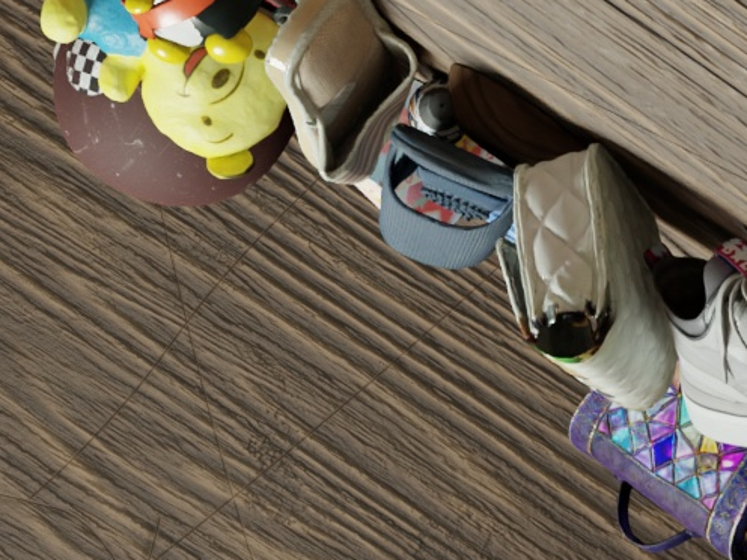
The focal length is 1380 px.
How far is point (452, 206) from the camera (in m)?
0.922
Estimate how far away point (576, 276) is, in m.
0.856
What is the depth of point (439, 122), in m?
1.083
